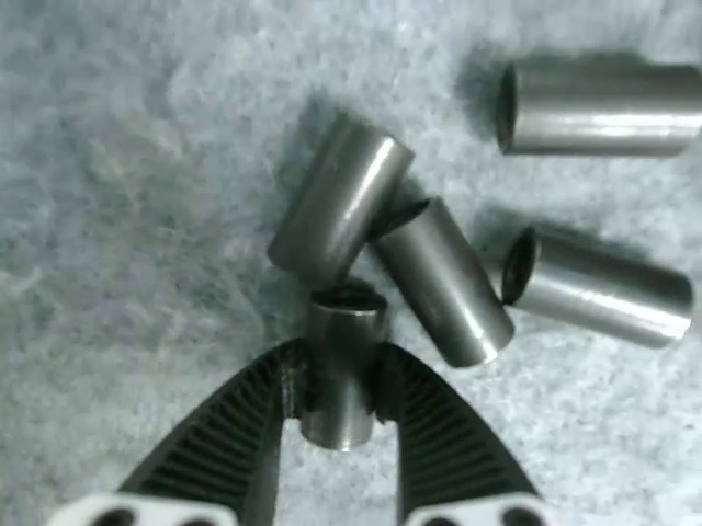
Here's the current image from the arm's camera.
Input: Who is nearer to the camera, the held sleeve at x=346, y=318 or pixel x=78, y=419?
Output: the held sleeve at x=346, y=318
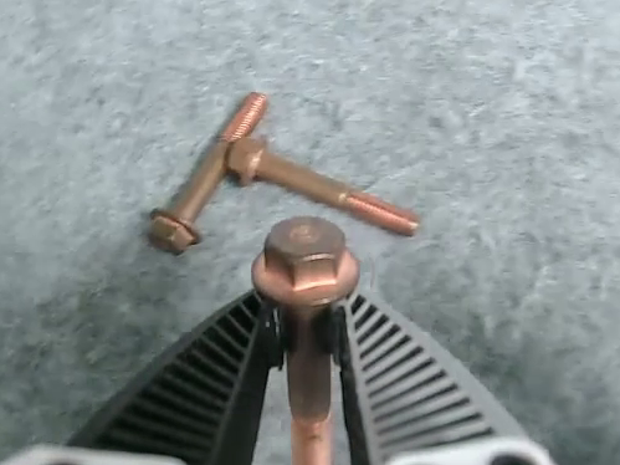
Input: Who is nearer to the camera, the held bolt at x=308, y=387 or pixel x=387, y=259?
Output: the held bolt at x=308, y=387
